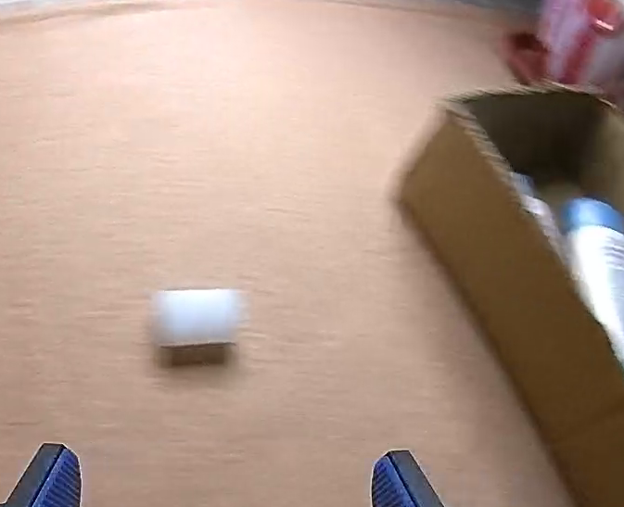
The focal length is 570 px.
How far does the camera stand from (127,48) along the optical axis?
29.2 centimetres

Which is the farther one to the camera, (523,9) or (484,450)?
(523,9)

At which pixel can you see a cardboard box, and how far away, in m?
(521, 265), 0.237 m

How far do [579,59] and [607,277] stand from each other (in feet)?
0.683

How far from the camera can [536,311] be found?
0.236m

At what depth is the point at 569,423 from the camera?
232 millimetres

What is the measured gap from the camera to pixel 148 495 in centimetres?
17.0

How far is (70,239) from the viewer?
212 mm

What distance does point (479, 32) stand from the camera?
473 mm

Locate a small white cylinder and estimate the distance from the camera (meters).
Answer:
(197, 323), 0.201 meters

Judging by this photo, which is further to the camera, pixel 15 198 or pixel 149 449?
pixel 15 198

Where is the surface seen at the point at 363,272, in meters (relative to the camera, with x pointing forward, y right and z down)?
(0.258, 0.023, 0.008)

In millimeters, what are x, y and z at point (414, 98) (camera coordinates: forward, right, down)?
(360, 68, -100)

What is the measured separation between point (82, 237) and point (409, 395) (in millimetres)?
148

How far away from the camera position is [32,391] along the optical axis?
174 mm

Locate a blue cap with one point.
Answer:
(593, 214)

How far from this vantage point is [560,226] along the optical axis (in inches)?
12.86

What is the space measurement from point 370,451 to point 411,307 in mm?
73

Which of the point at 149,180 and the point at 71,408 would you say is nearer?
the point at 71,408

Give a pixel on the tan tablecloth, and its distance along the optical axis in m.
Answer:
[39, 191], 0.220 m

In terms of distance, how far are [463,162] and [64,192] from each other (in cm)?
17.4
